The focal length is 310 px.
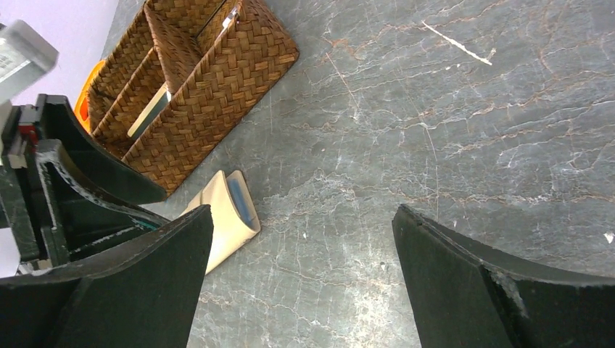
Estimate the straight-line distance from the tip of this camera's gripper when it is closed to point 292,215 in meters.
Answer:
0.13

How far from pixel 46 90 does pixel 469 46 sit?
2.673ft

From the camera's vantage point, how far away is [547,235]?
17.3cm

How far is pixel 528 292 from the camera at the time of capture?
0.193 feet

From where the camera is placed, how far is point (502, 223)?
186mm

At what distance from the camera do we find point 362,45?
10.91 inches

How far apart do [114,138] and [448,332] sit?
1.442 feet

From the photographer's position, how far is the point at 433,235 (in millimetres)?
103

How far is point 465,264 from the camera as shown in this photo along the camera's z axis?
8.2 centimetres

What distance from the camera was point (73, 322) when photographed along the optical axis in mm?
60

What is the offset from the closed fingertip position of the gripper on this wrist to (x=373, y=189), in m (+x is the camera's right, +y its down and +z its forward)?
(0.053, -0.006, 0.090)

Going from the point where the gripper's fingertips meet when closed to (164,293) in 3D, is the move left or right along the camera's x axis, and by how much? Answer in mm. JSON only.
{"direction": "left", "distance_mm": 43}

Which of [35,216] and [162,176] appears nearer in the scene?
[35,216]

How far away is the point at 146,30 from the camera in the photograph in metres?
0.41

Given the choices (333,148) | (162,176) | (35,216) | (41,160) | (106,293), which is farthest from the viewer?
(162,176)

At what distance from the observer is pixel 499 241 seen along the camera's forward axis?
7.30 inches

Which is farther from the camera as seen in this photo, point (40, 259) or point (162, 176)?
point (162, 176)

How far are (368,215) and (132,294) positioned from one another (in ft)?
0.60

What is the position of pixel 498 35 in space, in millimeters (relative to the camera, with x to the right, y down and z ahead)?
(131, -95, 212)

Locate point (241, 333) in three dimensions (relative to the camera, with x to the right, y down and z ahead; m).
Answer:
(-0.058, 0.143, 0.281)

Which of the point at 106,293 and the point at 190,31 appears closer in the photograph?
the point at 106,293

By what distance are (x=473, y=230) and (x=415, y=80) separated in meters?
0.12

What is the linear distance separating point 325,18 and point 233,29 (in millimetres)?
96

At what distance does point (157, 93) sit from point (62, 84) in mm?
486

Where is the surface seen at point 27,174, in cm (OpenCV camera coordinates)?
(-17.6, 0.0, 19.6)

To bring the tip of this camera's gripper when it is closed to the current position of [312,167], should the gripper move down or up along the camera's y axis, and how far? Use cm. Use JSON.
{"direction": "up", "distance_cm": 2.3}

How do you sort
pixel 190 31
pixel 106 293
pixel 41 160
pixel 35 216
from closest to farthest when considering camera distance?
pixel 106 293
pixel 41 160
pixel 35 216
pixel 190 31
